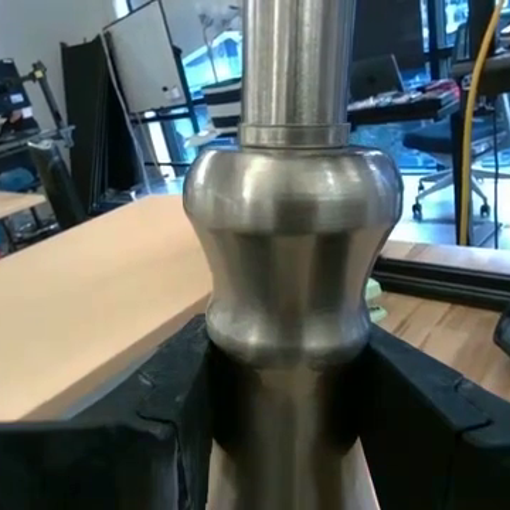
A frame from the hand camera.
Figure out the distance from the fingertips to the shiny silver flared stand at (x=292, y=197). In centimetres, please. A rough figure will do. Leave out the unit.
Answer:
5
